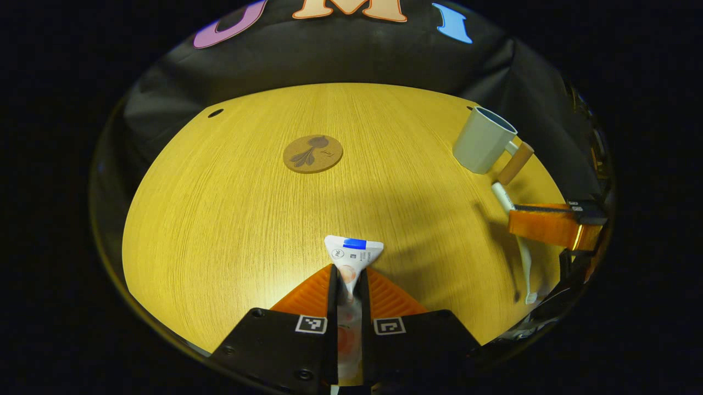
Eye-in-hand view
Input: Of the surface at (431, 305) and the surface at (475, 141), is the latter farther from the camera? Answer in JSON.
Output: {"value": true}
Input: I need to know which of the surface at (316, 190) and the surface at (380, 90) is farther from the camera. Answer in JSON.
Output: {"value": "surface at (380, 90)"}
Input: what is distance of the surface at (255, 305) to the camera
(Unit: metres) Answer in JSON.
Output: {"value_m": 0.12}
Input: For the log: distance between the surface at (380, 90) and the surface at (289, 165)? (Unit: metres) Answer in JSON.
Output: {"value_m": 0.41}
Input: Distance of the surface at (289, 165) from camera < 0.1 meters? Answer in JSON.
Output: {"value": false}
